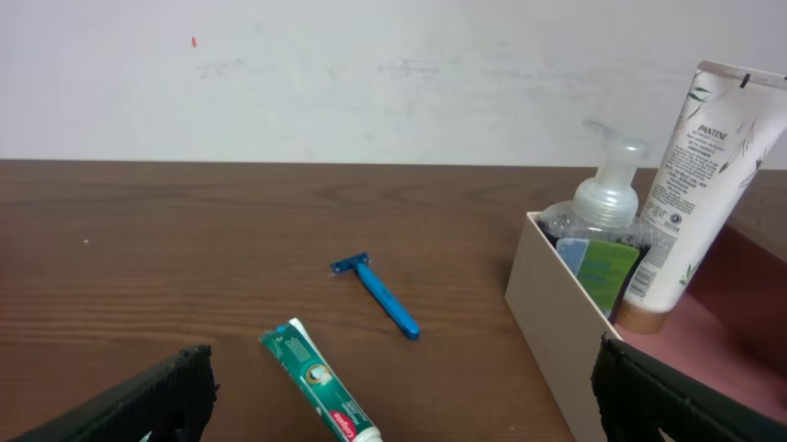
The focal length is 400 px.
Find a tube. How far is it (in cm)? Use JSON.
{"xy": [731, 124], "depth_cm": 25.4}
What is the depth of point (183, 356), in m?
0.083
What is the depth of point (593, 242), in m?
0.285
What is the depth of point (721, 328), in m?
0.348
